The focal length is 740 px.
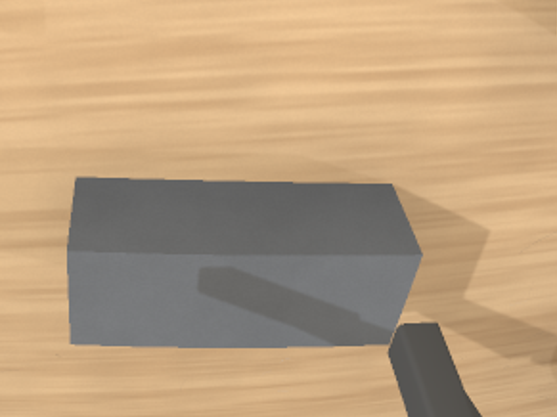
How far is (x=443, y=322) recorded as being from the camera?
252 millimetres

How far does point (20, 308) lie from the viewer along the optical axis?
0.22 metres

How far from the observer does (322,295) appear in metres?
0.19

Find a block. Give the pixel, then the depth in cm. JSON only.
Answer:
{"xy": [236, 263], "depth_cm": 17.8}

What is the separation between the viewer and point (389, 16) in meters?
0.18

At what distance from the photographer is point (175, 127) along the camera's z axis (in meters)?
0.19
